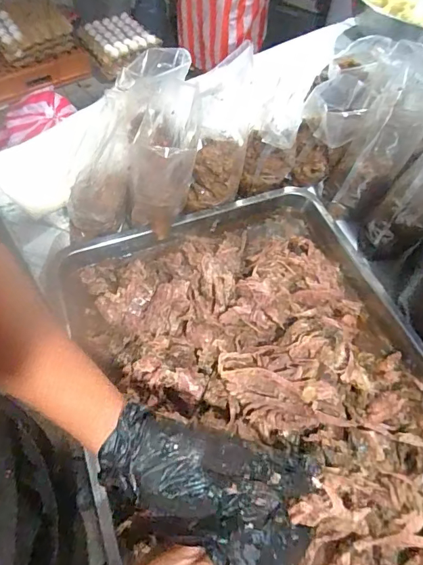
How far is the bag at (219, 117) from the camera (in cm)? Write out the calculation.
Endpoints: (248, 43), (186, 212)
Actual size ≈ 23.9 cm
Size in pixels = √((248 - 186)² + (212 - 43)²) = 180 px
Focal length ≈ 430 px
Distance = focal length × actual size / size in pixels = 430 × 23.9 / 180 = 57.1 cm
